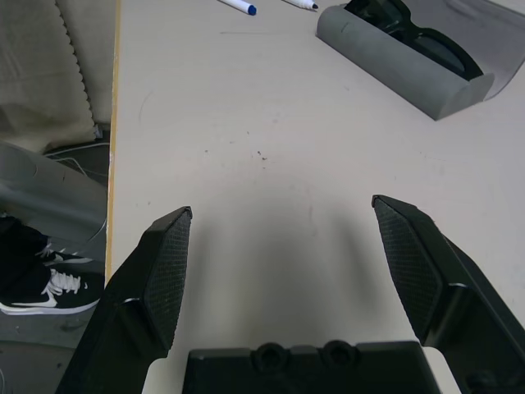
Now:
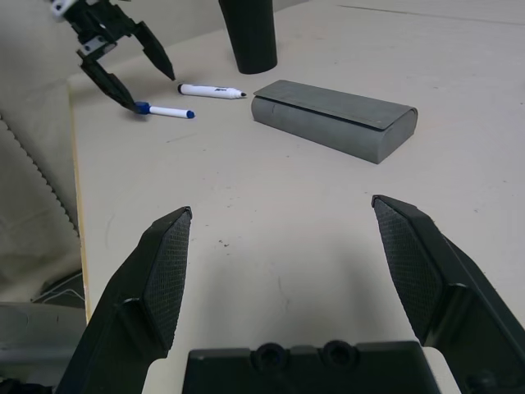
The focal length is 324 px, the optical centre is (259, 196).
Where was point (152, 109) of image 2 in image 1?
out of view
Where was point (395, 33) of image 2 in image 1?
out of view
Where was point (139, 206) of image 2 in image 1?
[178, 88]
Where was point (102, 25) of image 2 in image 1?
out of view
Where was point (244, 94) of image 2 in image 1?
[315, 7]
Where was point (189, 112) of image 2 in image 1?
[252, 8]
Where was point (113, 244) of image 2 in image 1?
[145, 117]
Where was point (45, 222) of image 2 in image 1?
[60, 84]
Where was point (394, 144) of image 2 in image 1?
[461, 107]
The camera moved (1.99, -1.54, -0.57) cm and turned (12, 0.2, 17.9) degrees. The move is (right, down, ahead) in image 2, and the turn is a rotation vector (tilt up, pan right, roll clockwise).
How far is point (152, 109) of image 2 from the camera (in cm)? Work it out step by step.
Same point in image 1: out of view, so can't triangulate
Estimated depth ≈ 38.1 cm
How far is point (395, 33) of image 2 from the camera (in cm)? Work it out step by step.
Same point in image 1: out of view, so can't triangulate
Estimated depth ≈ 46.2 cm
